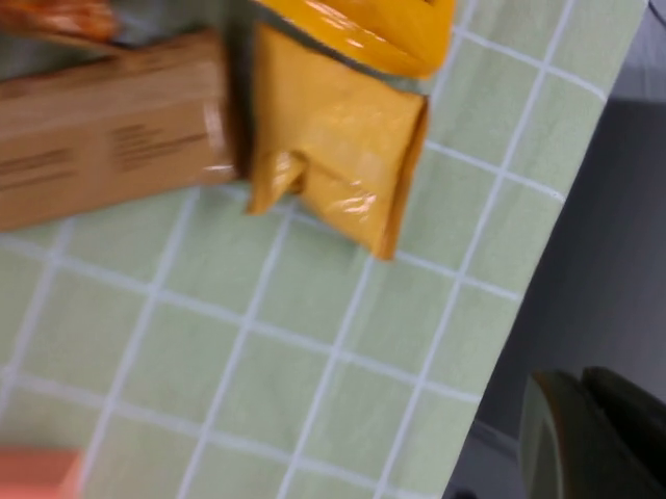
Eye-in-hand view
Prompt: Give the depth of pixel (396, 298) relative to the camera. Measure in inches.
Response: The camera is 10.7 in from pixel (396, 298).

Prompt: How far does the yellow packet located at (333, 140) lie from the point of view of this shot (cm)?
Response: That's 23.4 cm.

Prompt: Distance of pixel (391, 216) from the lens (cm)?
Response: It's about 25.5 cm away.

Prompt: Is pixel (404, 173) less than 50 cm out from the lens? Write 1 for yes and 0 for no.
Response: 1

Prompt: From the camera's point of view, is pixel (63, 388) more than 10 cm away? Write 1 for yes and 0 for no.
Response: 1

